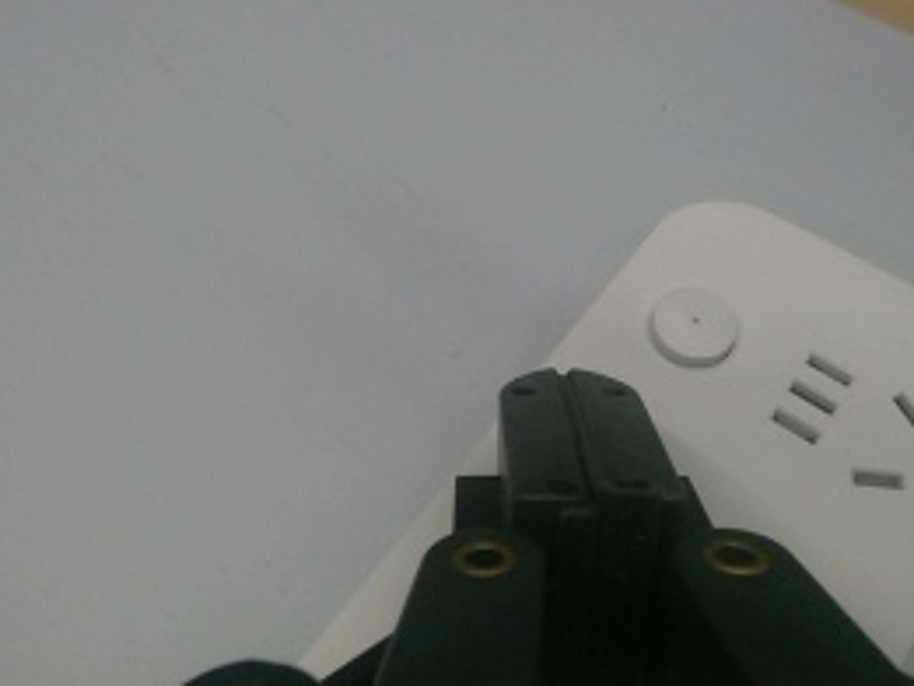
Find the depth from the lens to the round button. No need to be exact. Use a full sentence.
Measured from the camera, the round button is 13 cm away.
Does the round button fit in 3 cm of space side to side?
Yes.
